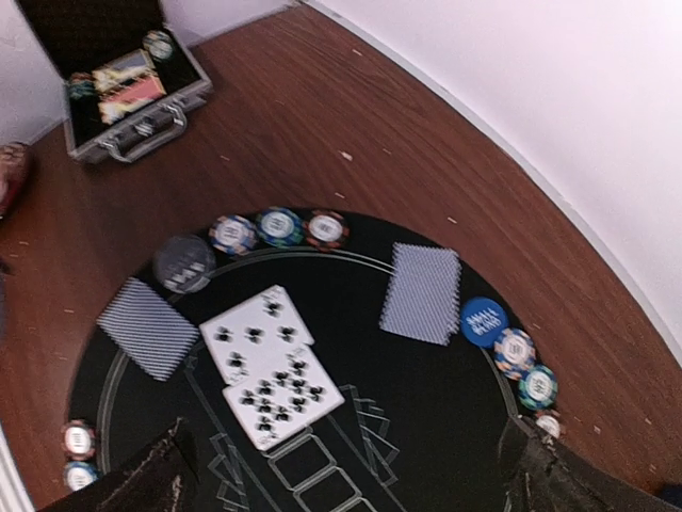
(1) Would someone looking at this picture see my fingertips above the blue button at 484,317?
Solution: no
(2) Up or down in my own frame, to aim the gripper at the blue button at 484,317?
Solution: down
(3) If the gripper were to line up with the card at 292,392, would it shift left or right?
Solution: left
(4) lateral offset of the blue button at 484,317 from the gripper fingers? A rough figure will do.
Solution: right: 13 cm
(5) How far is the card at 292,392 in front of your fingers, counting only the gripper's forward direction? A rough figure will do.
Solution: 16 cm
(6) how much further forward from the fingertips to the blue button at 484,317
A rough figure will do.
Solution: 21 cm
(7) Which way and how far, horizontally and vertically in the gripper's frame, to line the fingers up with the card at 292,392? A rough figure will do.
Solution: left: 5 cm / down: 14 cm
